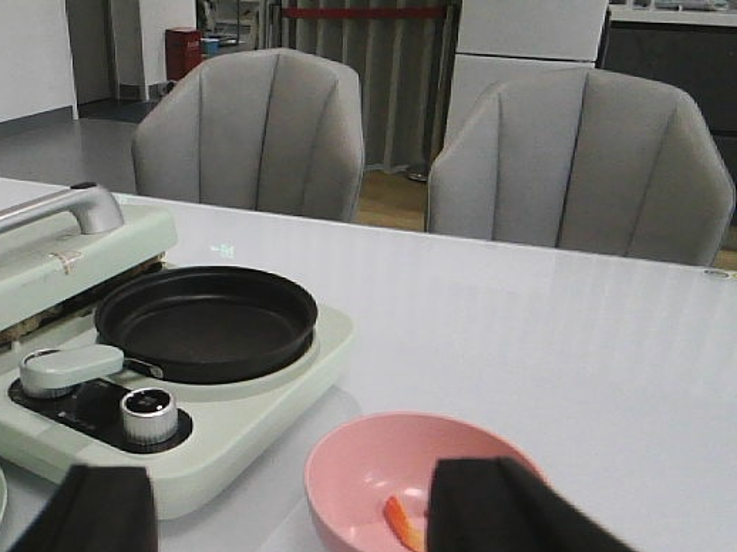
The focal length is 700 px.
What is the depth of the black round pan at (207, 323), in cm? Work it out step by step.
Real size ≈ 15.5 cm
Opposite edges: (96, 325), (313, 325)
Size in the image = 313 − 96 = 217 px
Distance = focal length × real size ÷ size in the image = 700 × 15.5 ÷ 217 = 50.0 cm
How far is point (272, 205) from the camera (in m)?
1.418
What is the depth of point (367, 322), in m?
0.679
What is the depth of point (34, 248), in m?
0.530
